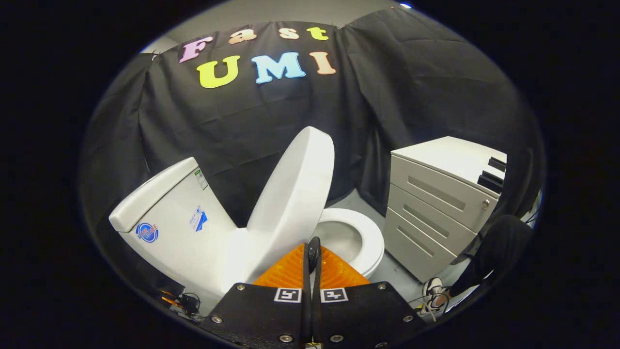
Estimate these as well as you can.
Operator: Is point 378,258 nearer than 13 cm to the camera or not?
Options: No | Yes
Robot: No
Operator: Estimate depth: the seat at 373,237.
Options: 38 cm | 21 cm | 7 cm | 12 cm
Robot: 38 cm
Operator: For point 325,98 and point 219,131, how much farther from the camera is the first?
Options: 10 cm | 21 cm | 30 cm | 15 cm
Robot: 21 cm
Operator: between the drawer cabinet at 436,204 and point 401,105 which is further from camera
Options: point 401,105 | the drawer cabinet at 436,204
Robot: point 401,105
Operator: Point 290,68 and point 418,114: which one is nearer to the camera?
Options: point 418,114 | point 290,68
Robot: point 418,114
